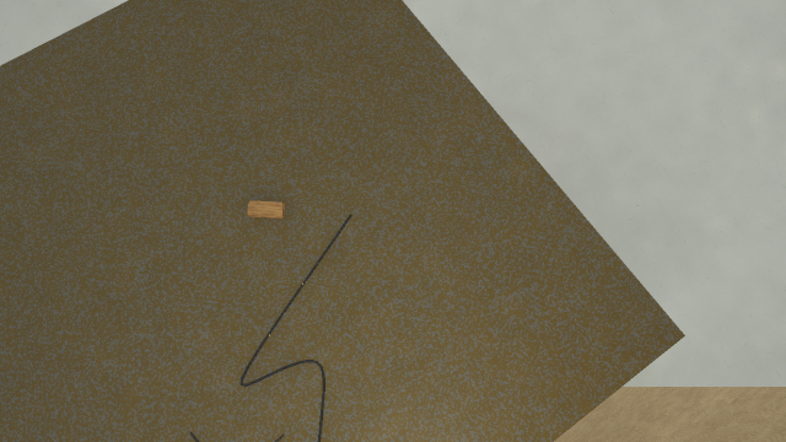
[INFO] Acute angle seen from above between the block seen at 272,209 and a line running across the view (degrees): 2
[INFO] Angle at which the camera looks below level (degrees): 72
